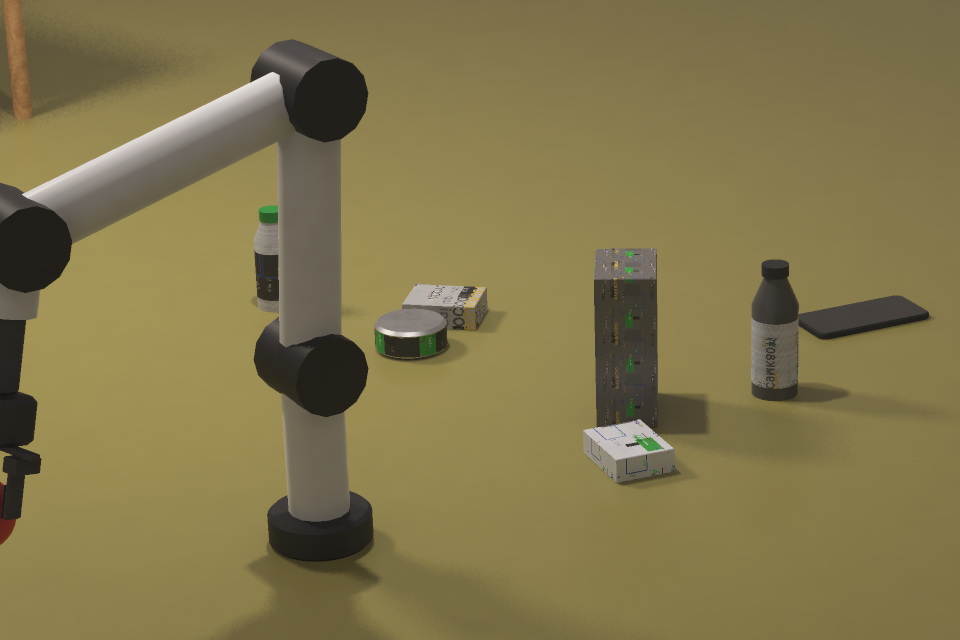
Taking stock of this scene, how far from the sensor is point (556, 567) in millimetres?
2575

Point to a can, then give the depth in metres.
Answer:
(410, 334), 3.076 metres

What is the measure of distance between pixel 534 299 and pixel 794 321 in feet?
1.464

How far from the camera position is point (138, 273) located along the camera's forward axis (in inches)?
133.78

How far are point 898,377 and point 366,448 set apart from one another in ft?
2.016

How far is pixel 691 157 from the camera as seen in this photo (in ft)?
12.377

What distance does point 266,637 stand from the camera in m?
2.460

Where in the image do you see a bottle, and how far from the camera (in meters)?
(774, 335), 2.911 meters

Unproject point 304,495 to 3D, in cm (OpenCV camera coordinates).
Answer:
(-17.2, 17.2, 260.1)

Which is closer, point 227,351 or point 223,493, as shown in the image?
point 223,493

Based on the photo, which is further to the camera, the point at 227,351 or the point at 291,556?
the point at 227,351

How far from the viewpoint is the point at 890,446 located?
281.5 cm

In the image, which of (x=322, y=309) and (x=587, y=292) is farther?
(x=587, y=292)

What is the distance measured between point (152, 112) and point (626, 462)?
1.552m

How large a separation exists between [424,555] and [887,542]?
45.5 cm

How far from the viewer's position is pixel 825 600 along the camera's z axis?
2492 mm

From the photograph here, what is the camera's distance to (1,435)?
2.381 m

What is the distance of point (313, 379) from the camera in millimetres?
2535

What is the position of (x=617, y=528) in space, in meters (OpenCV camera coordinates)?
(0.138, 0.209, 2.651)
